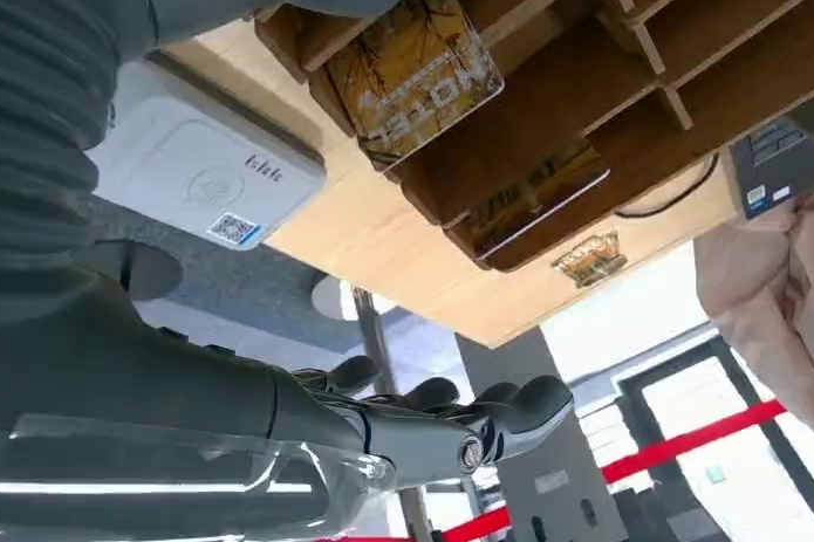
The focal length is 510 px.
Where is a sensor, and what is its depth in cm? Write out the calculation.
Position in the image: (207, 171)
Opposite edges: (116, 116), (285, 220)
Size in the image = sqrt((285 - 116)**2 + (220 - 116)**2) = 198 px
Physical size ~ 10.6 cm
Depth = focal length * physical size / size in the image = 510 * 10.6 / 198 = 27.3 cm
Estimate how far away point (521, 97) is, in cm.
21.8
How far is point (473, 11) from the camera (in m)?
0.183
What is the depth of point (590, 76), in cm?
20.1
